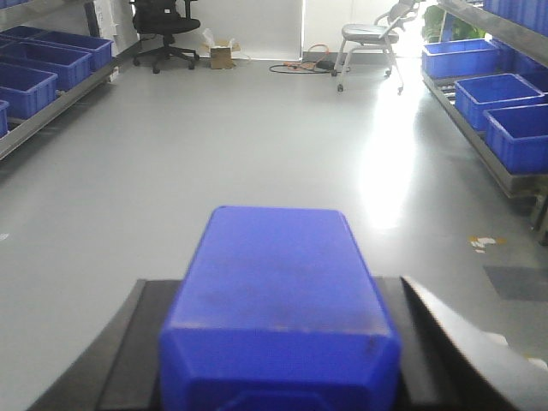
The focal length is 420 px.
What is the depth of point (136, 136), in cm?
264.2
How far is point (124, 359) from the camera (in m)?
0.08
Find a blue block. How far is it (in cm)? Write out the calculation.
Pixel: (278, 324)
Opposite edges: (170, 309), (385, 309)
Size in the image = 385 - 170 = 215 px
Real size ≈ 3.9 cm
Depth = focal length × real size / size in the image = 420 × 3.9 / 215 = 7.6 cm
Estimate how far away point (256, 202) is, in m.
2.02
